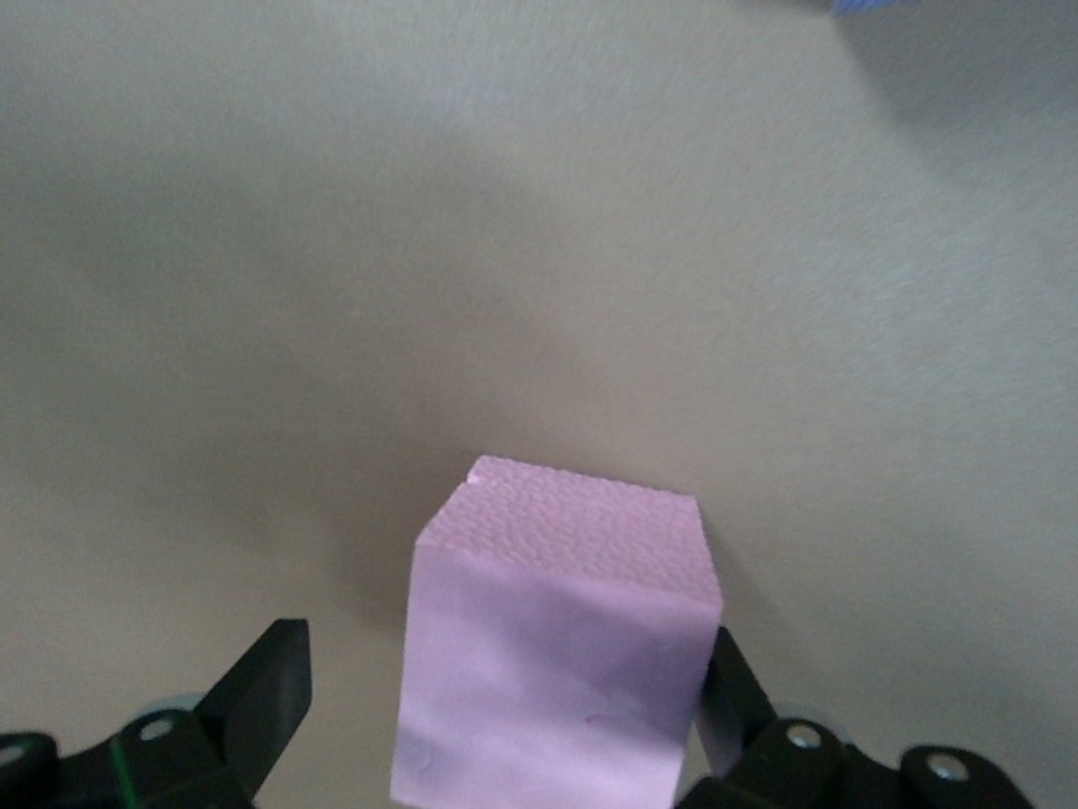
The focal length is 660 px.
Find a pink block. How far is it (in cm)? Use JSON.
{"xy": [566, 602], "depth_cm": 12.3}
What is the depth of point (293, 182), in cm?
16.9
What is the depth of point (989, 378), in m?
0.16
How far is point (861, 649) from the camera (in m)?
0.18
